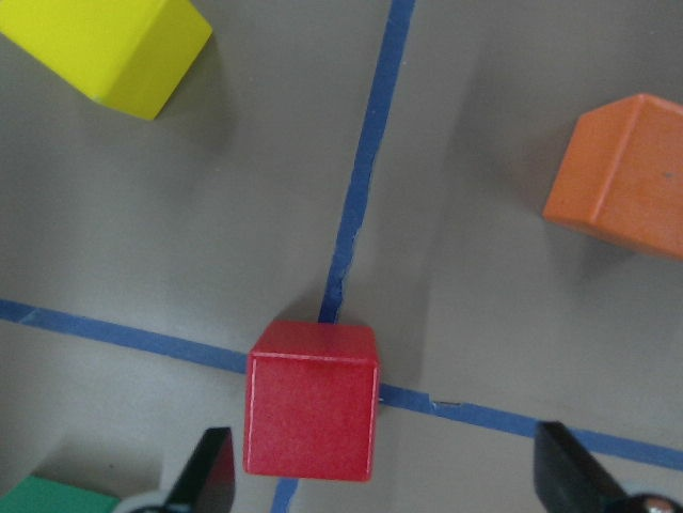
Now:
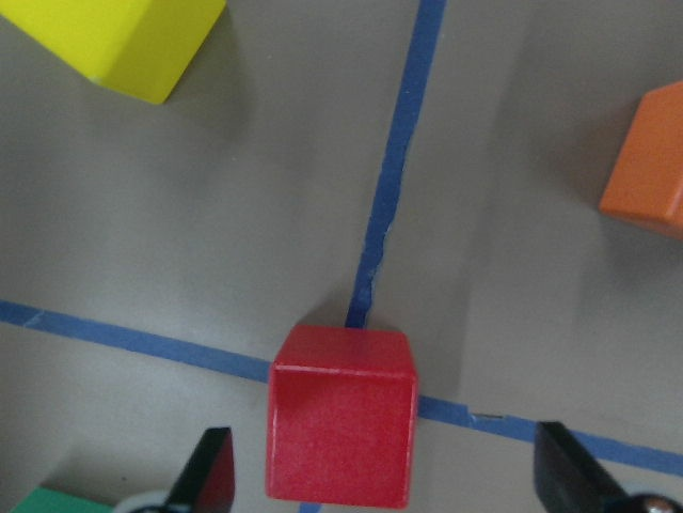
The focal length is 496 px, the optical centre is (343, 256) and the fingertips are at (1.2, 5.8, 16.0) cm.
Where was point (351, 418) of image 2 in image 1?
[320, 400]
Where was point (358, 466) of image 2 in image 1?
[326, 443]
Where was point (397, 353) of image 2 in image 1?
[363, 342]
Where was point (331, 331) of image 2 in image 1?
[304, 325]
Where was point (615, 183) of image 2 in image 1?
[555, 193]
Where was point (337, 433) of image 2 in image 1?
[308, 413]
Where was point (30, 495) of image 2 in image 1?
[22, 483]
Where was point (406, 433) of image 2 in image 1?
[369, 412]
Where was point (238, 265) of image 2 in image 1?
[221, 266]
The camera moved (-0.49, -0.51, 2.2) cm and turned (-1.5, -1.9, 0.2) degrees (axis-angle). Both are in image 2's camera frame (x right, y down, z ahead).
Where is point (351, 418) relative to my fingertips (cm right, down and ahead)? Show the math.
In image 1: (320, 400)
Lens distortion: small
Corrected for the turn = (320, 400) rotated by (1.5, 1.9, -0.2) degrees = (337, 386)
Shift in y = 386 - 418 = -32 px
Pixels from centre = 386 - 256 = 130 px
Depth = (focal length × move down - pixels from centre × move ahead) / shift = (496 × (-0.51) - 130 × 2.2) / (-32) = (-252.96 - 286) / (-32) = -538.96 / (-32) = 16.8 cm
Right of the camera = (x - centre x) × depth / focal length = (351 - 343) × 16.8 / 496 = 0.3 cm
Down from the camera = (y - centre y) × depth / focal length = (418 - 256) × 16.8 / 496 = 5.5 cm
Offset = (right, down, depth) - fingertips = (0.3, 5.5, 16.8) - (1.2, 5.8, 16.0) = (-0.9, -0.3, 0.8) cm
Would the fingertips close on that exact spot? maybe
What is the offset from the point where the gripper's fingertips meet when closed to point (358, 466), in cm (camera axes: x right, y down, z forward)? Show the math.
In image 1: (326, 443)
Lens distortion: small
Corrected for the turn = (326, 443) rotated by (1.5, 1.9, -0.2) degrees = (343, 428)
Shift in y = 428 - 466 = -38 px
Pixels from centre = 428 - 256 = 172 px
Depth = (focal length × move down - pixels from centre × move ahead) / shift = (496 × (-0.51) - 172 × 2.2) / (-38) = (-252.96 - 378.4) / (-38) = -631.36 / (-38) = 16.6 cm
Right of the camera = (x - centre x) × depth / focal length = (358 - 343) × 16.6 / 496 = 0.5 cm
Down from the camera = (y - centre y) × depth / focal length = (466 - 256) × 16.6 / 496 = 7.0 cm
Offset = (right, down, depth) - fingertips = (0.5, 7.0, 16.6) - (1.2, 5.8, 16.0) = (-0.7, 1.2, 0.6) cm
Would the fingertips close on that exact spot? maybe
